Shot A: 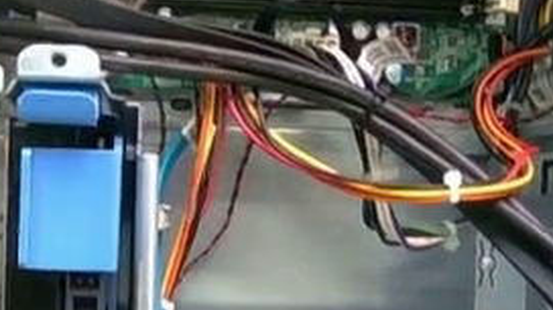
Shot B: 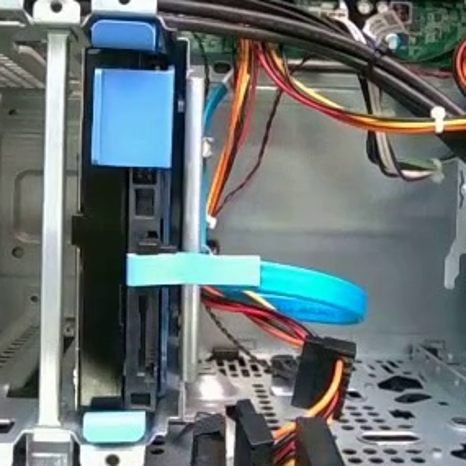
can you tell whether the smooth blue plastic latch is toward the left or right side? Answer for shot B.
Left.
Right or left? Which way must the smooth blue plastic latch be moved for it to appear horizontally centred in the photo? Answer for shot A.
Right.
